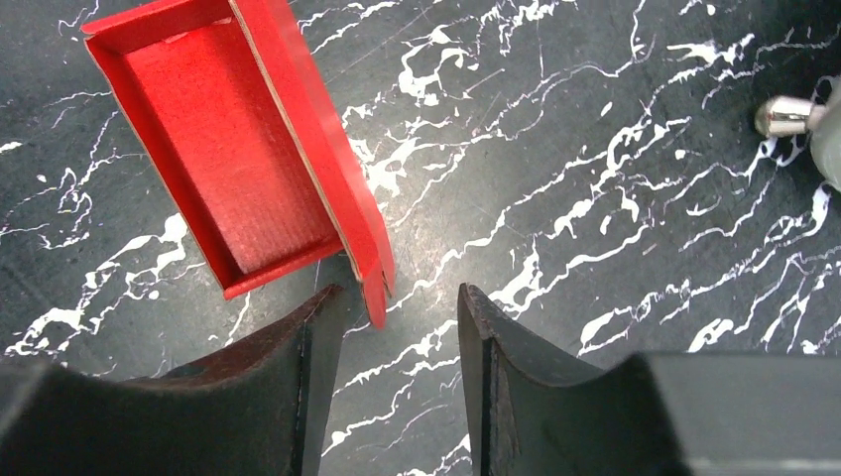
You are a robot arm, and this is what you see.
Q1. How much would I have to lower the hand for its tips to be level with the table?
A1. The tool tip's height over the table is 0.087 metres.

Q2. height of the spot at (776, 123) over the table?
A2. Relative to the table, the height of the spot at (776, 123) is 0.017 metres.

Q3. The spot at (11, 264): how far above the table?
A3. The spot at (11, 264) is 0.000 metres above the table.

